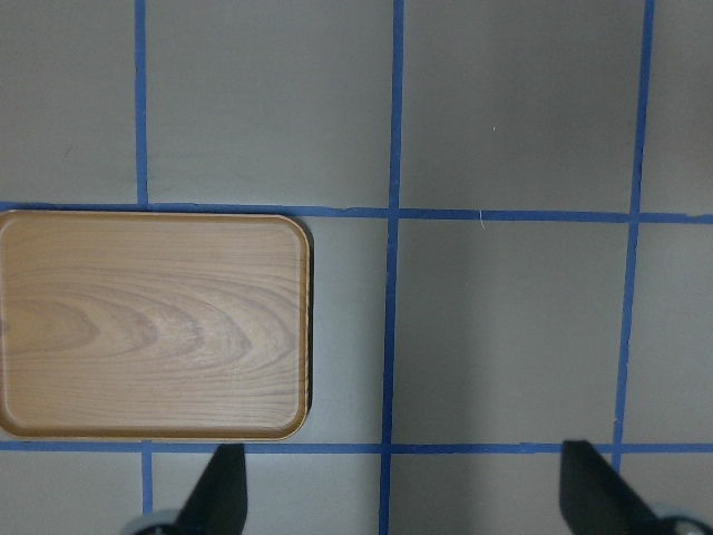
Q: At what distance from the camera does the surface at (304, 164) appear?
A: About 502 mm
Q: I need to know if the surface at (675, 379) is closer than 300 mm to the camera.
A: No
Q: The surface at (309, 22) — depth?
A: About 490 mm
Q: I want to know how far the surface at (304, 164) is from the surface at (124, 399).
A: About 295 mm
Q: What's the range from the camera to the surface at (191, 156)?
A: About 497 mm
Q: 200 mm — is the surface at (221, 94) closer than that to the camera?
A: No
